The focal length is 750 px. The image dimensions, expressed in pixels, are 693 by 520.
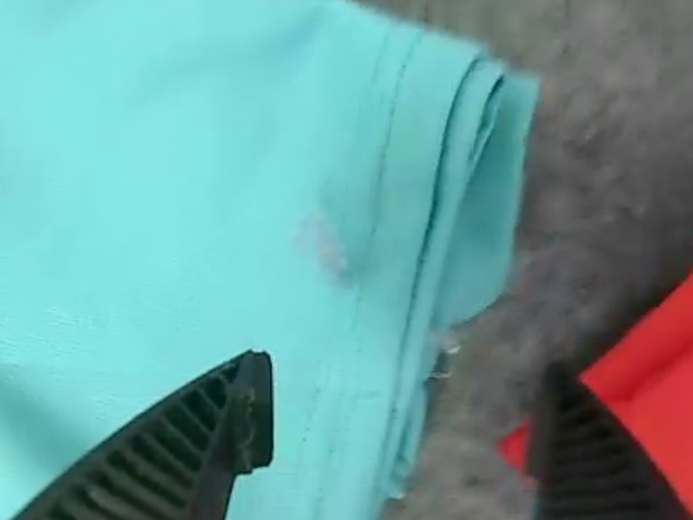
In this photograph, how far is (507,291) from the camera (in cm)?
19.4

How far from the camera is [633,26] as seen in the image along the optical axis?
0.186m

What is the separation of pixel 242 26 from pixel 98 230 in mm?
60

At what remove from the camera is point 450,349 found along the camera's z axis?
196 mm

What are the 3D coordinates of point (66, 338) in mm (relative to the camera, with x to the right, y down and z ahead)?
(-70, 19, 187)

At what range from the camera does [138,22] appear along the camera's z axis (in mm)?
175

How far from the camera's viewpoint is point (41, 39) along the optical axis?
0.176m

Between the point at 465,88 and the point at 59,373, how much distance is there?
12.0 centimetres

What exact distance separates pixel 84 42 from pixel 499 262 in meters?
0.113

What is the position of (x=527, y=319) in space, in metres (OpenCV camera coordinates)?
(0.047, 0.015, 0.196)

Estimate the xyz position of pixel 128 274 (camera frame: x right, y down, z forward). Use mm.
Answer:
(-54, 4, 186)

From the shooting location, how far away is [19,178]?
7.10 inches

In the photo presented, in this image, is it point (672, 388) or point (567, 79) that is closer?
point (672, 388)

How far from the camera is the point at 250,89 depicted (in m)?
0.179

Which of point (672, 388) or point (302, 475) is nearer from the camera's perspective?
point (672, 388)

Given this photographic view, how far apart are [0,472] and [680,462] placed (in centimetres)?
15.7

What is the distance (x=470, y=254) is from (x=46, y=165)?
0.105m

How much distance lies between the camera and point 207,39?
0.577 ft

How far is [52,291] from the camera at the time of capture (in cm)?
18.5

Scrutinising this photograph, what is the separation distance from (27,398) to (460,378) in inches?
4.31

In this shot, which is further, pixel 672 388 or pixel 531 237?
pixel 531 237
